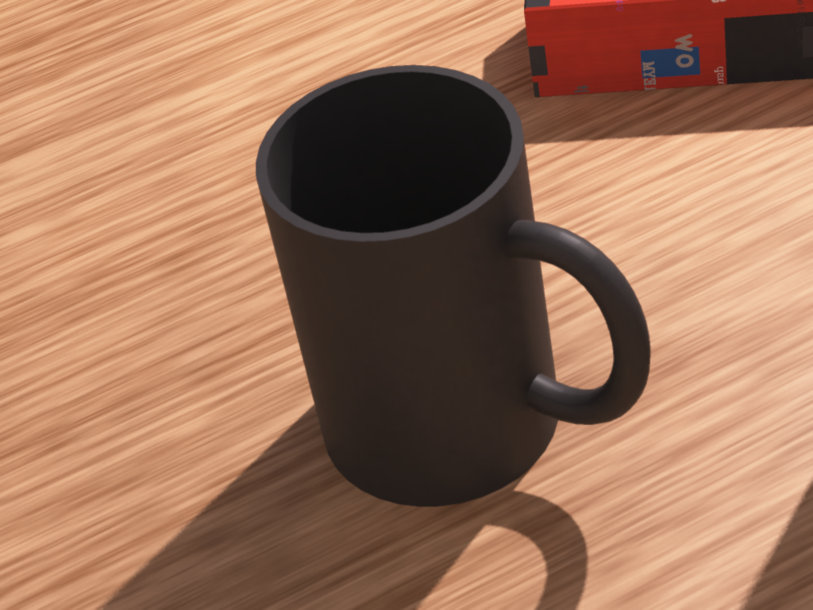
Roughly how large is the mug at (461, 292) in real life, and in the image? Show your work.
Real size ≈ 12.2 cm
Edges: (403, 65), (511, 482)
Size in the image = √((511 − 403)² + (482 − 65)²) = 431 px
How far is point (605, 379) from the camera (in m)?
0.595
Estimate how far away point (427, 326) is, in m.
0.520
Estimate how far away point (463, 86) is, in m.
0.541
